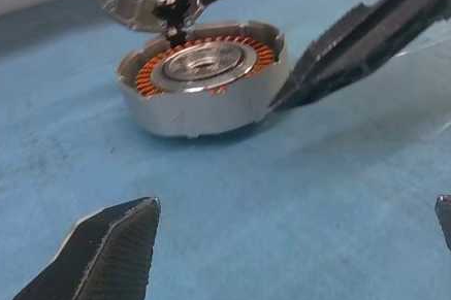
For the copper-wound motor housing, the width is 91 millimeters.
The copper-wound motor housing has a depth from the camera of 203 millimeters.
